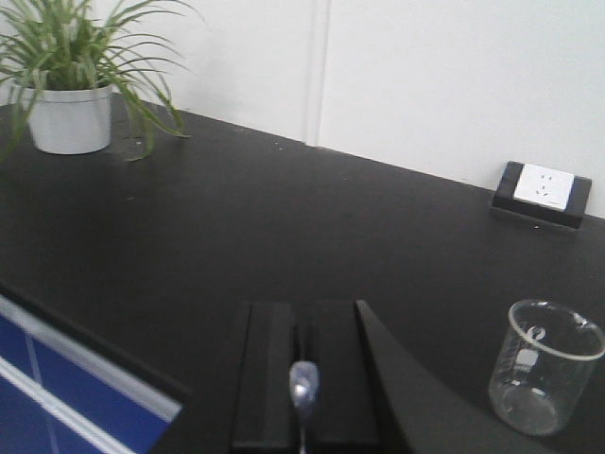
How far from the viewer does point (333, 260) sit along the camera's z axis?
0.664 metres

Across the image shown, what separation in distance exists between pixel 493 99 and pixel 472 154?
117mm

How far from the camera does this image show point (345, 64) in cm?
103.6

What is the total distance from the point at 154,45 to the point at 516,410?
1.230m

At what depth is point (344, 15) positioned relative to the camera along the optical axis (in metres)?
0.998

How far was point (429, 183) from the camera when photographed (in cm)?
97.4

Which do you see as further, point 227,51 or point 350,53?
point 227,51

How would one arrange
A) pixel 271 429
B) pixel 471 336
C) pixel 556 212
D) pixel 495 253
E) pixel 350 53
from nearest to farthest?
pixel 271 429 < pixel 471 336 < pixel 495 253 < pixel 556 212 < pixel 350 53

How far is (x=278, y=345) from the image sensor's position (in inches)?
3.88

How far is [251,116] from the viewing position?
1.210 meters

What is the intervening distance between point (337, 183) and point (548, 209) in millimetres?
389

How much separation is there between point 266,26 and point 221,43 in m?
0.143

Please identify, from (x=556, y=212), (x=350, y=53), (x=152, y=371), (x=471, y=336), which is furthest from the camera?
(x=350, y=53)

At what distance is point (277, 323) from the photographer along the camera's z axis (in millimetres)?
106

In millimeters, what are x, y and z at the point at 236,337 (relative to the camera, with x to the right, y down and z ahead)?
(-14, 28, 103)

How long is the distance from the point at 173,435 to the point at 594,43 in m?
0.952

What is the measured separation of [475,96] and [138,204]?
668mm

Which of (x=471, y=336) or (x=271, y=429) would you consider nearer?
(x=271, y=429)

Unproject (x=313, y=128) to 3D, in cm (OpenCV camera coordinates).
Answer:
(2.6, -20.3, 112.7)

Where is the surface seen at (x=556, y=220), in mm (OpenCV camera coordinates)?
(459, 16, 851)

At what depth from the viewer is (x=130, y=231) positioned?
691 mm

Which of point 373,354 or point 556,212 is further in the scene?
point 556,212

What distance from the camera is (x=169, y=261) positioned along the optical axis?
24.68 inches
